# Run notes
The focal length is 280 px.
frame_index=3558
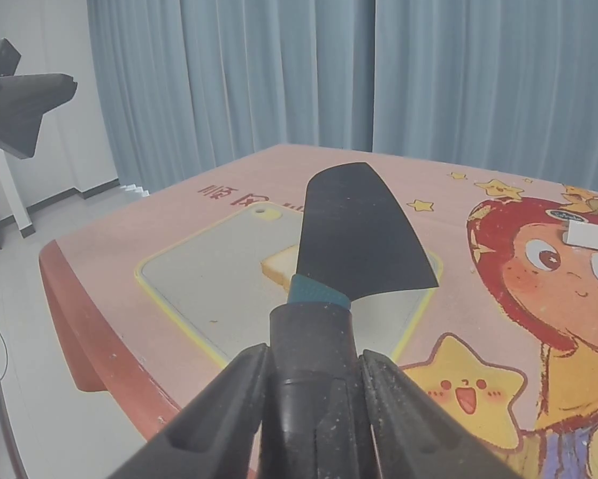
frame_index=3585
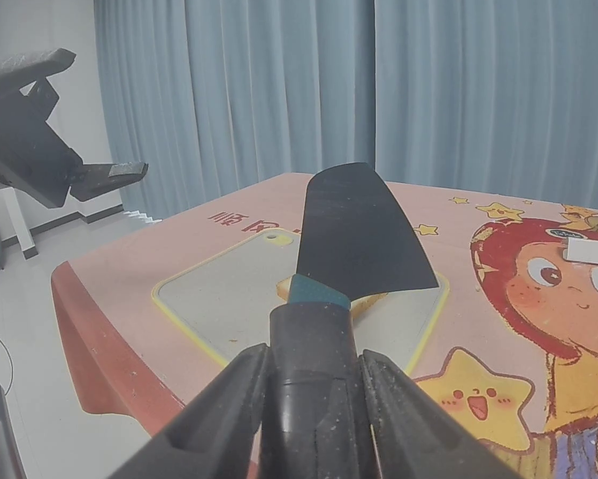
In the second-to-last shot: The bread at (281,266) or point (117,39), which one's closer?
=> The bread at (281,266)
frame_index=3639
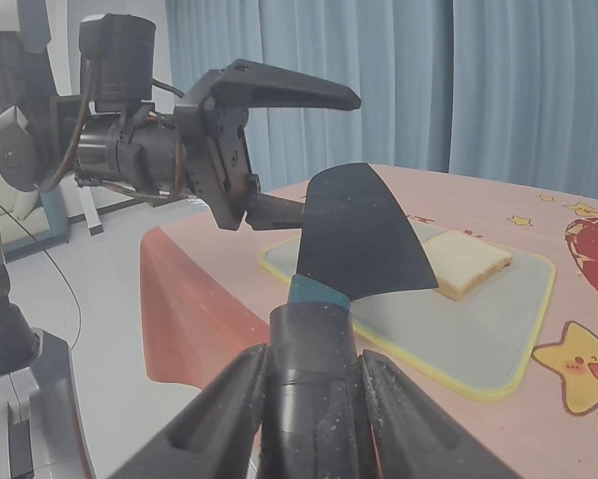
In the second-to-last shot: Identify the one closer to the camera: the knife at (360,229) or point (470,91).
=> The knife at (360,229)
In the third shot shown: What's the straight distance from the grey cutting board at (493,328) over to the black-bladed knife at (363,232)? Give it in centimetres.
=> 12.7 cm
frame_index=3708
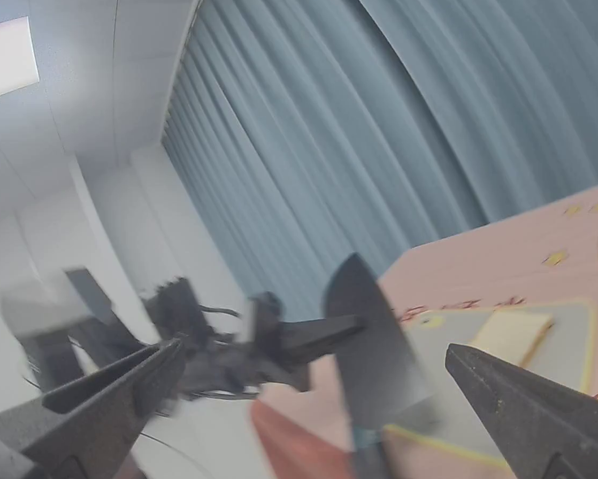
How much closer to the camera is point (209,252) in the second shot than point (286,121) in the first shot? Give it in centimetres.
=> 90.8 cm
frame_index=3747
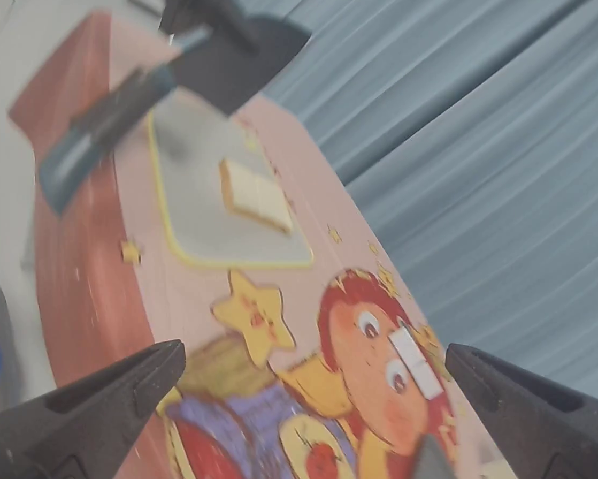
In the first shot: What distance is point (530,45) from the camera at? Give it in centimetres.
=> 58.3 cm
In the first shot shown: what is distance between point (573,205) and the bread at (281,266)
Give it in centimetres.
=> 44.9 cm
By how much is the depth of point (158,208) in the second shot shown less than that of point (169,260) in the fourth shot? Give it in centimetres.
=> 94.7 cm
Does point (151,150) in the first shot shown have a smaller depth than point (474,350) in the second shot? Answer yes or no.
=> No
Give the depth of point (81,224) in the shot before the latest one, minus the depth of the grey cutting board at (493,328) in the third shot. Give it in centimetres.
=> 258.7 cm
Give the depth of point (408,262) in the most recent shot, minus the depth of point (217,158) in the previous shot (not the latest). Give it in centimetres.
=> -135.9 cm
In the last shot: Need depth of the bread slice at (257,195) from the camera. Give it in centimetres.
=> 31.1 cm
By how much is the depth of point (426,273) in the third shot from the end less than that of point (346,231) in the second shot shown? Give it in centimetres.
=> 2.3 cm
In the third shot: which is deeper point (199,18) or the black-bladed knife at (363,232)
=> Point (199,18)
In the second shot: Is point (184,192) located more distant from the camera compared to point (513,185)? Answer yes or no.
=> Yes
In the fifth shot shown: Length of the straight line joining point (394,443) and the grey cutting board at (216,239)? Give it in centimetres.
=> 28.8 cm
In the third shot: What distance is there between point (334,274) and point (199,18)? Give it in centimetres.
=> 288.8 cm
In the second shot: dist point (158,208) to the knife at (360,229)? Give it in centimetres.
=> 269.6 cm
